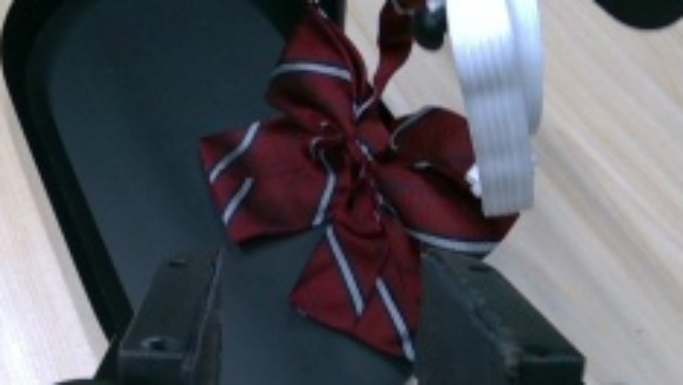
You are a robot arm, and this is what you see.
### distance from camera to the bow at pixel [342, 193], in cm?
29.9 centimeters

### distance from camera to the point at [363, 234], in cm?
29.1 centimeters

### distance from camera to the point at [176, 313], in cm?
7.8 centimeters

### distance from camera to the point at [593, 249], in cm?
30.5 centimeters

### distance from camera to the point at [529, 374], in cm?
7.1 centimeters

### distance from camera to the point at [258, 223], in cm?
29.0 centimeters

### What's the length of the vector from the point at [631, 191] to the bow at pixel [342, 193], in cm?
13.8 centimeters

